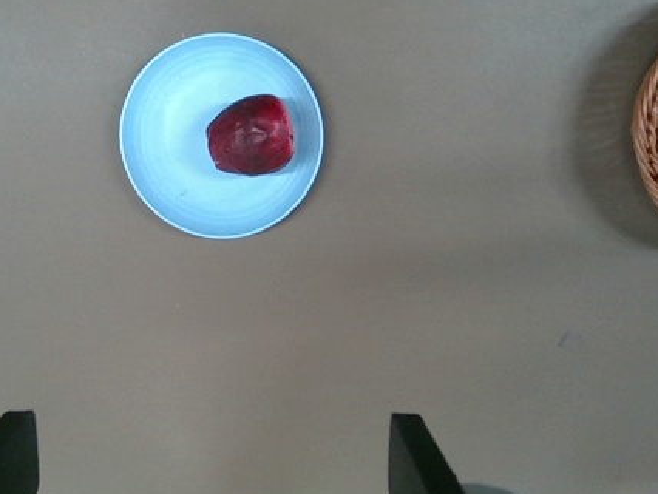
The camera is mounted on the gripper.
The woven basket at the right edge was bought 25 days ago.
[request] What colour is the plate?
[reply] The plate is light blue.
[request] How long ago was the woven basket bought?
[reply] 25 days ago
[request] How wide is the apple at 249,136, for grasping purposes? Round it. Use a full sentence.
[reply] Width-wise, the apple at 249,136 comes in at 8 cm.
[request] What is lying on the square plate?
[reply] The plate is round; a red apple-like object
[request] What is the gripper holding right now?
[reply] Nothing
